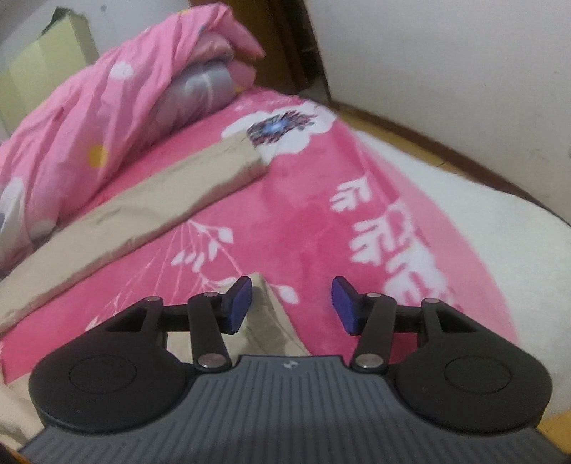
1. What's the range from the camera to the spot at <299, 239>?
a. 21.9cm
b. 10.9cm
a. 21.9cm
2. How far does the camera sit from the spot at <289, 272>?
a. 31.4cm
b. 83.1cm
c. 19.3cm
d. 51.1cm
c. 19.3cm
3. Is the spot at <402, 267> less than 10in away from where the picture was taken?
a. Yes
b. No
a. Yes
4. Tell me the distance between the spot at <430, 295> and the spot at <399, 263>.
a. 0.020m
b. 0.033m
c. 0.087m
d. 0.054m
b. 0.033m
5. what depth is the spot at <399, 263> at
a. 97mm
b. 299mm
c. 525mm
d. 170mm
d. 170mm
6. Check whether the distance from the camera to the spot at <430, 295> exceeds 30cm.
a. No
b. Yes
a. No
